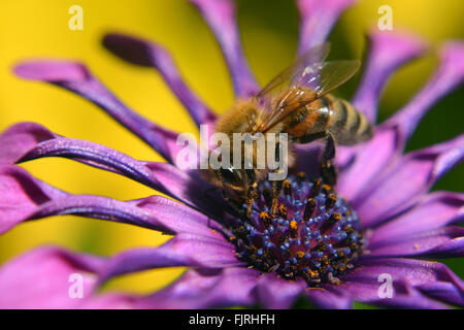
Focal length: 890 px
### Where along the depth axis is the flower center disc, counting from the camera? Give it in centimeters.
Depth: 6.8cm.

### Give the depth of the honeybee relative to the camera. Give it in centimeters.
It's about 6.7cm away.

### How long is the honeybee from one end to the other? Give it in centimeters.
I'd say 1.4cm.

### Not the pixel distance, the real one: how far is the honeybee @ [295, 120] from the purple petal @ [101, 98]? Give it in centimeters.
Around 1.6cm.

